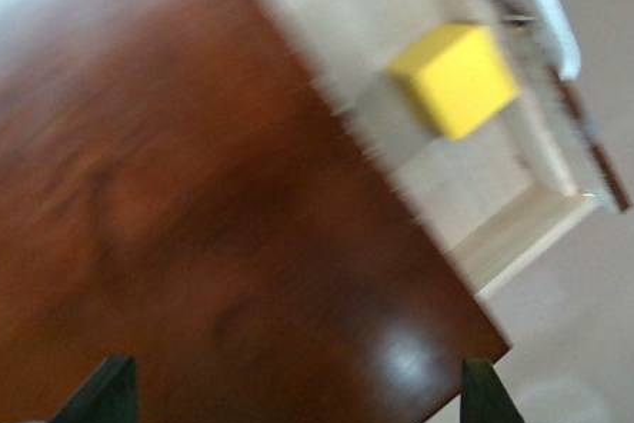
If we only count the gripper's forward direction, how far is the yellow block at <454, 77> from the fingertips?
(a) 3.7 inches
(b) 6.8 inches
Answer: b
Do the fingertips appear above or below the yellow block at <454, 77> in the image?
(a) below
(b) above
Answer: a
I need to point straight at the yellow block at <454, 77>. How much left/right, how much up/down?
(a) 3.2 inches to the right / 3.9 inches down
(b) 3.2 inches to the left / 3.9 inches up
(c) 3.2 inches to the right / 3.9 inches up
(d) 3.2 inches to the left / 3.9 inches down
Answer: c
